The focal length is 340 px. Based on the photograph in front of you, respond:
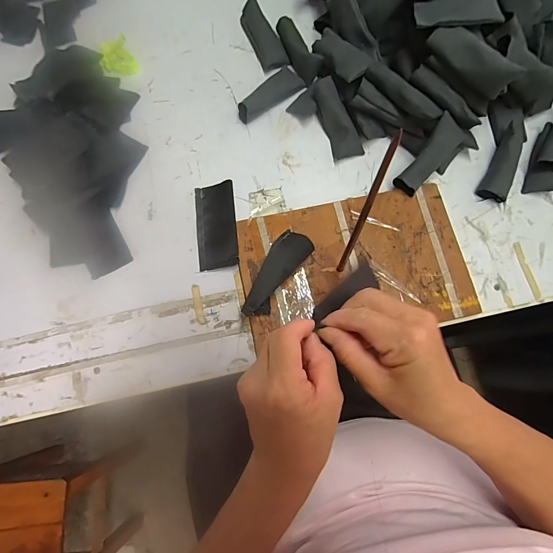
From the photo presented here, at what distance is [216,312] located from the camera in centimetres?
40.9

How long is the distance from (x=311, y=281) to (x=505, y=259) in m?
0.25

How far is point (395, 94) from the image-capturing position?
0.42 m

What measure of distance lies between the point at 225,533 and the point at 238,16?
65.9 centimetres

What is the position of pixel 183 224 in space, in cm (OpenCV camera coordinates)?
(-12.1, -6.7, 44.2)

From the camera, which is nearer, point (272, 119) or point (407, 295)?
point (407, 295)

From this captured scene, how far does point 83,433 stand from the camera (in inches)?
42.34

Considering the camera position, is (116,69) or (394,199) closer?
(394,199)

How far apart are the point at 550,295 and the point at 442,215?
0.543ft

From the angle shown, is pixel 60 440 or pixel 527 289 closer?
pixel 527 289

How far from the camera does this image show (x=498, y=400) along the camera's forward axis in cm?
86.8

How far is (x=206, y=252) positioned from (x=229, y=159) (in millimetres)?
137

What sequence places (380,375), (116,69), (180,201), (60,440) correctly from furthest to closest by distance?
(60,440) → (116,69) → (180,201) → (380,375)

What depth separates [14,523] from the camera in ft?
2.00

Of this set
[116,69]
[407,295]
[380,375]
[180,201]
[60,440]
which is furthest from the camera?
[60,440]

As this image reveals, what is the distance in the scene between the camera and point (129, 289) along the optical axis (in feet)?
1.37

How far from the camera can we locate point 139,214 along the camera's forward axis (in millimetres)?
446

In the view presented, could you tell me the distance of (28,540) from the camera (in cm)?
60.6

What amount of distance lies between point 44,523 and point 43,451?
0.51m

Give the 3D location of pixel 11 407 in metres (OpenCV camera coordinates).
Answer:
(-0.300, 0.149, 0.382)

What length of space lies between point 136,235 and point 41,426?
107.5 cm

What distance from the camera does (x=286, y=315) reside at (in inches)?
15.49

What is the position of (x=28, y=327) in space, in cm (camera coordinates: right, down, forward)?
(-29.8, 6.1, 40.7)
